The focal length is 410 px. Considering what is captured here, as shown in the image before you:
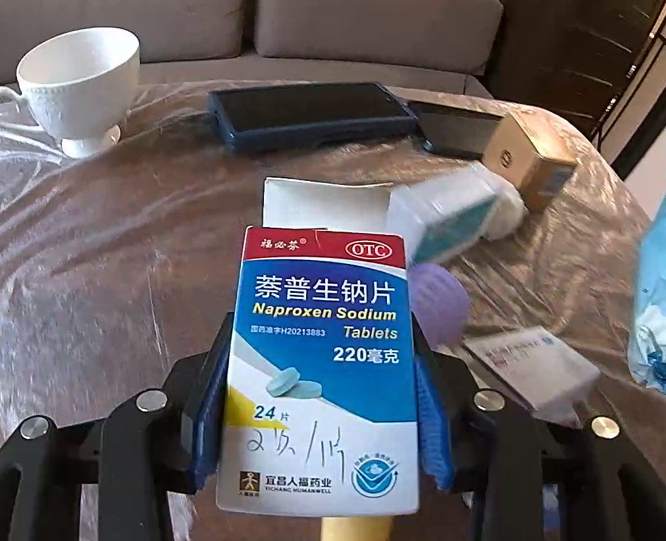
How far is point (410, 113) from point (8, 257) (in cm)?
31.0

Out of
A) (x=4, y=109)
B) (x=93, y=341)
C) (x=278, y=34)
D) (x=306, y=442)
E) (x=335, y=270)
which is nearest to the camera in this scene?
(x=306, y=442)

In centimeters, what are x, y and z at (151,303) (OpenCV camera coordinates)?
(-9.1, 1.8, 18.9)

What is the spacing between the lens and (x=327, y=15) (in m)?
1.068

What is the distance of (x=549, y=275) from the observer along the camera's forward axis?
0.265 m

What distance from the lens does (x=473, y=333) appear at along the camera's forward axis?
222 millimetres

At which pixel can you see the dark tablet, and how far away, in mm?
[315, 116], 279 mm

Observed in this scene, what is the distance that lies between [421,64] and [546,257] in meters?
1.253

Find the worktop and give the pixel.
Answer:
(25, 274)

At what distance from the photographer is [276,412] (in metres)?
0.090

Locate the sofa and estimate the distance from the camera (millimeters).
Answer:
[230, 18], 987 millimeters

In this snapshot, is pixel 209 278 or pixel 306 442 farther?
pixel 209 278

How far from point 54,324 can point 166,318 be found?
61 millimetres

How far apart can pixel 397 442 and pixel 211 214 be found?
18.1cm

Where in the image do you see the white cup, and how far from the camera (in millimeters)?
(78,90), 173 millimeters

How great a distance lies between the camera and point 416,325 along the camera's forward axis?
0.112 m

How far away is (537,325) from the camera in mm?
236

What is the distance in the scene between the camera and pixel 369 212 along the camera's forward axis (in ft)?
0.418

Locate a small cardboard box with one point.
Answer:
[529,156]

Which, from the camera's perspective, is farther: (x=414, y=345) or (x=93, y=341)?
(x=93, y=341)

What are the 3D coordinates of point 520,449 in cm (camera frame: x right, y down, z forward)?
(3.6, 3.5, 6.6)

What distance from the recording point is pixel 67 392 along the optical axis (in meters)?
0.151

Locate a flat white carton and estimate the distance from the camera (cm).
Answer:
[532, 366], 17.2 cm
